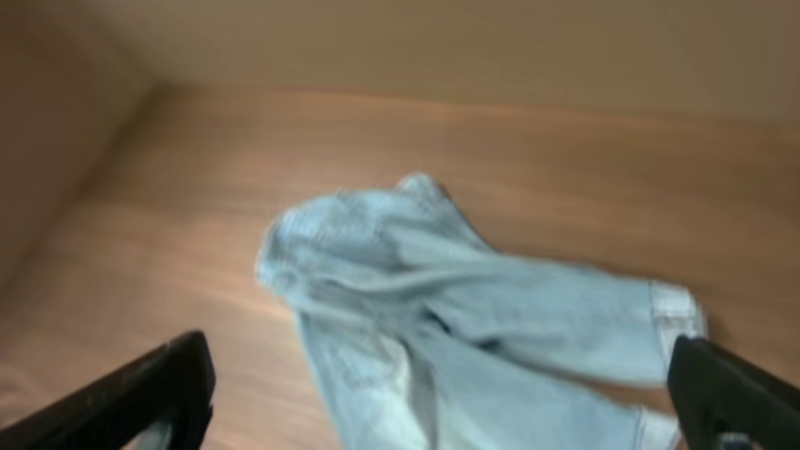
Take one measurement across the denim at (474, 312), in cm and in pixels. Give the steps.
True size ≈ 46.7 cm
Opposite edges: (295, 312), (700, 312)
Size in the image = 700 − 295 = 405 px
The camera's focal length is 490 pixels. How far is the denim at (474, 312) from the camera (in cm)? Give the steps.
Depth = focal length × true size / size in the image = 490 × 46.7 / 405 = 56.5 cm
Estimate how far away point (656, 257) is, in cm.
54.1
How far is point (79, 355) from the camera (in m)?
0.673
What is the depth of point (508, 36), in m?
0.595
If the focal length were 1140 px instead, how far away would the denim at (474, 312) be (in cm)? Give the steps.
Depth = focal length × true size / size in the image = 1140 × 46.7 / 405 = 131.5 cm
